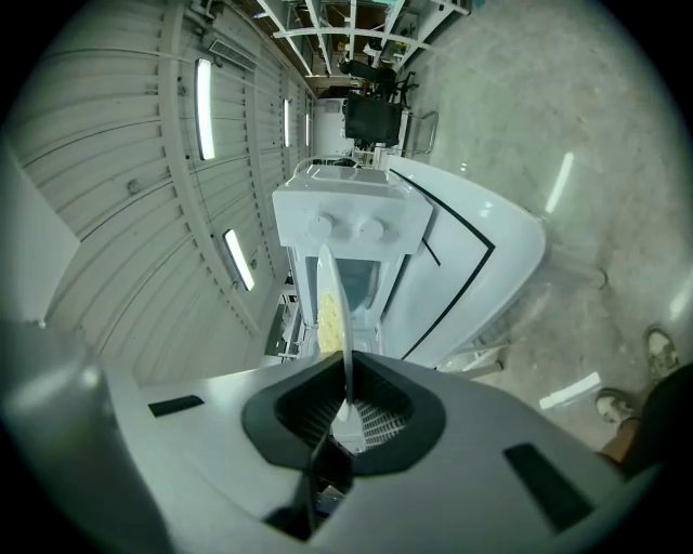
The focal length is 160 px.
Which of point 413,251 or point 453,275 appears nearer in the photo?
point 453,275

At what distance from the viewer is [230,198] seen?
2.255 meters

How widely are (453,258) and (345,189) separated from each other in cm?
17.7

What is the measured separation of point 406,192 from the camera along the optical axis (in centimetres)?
24.5

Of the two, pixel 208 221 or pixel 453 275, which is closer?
pixel 453 275

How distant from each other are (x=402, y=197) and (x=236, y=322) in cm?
353.6

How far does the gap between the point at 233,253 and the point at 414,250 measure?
101.07 inches

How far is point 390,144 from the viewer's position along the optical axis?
1.385 metres

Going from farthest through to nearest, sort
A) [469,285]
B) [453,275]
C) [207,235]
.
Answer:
[207,235] > [453,275] > [469,285]

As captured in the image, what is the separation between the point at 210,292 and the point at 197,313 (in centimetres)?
38.5

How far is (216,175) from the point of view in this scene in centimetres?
179.7

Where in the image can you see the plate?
(330, 292)

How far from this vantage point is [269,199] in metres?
3.483

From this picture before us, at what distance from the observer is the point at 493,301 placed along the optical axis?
0.131 m

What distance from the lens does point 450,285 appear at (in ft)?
0.664

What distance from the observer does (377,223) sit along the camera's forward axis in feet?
0.721

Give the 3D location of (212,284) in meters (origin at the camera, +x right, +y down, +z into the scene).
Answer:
(-2.081, 0.150, 2.084)

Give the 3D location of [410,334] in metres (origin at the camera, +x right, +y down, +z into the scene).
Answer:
(0.128, 0.124, 0.311)
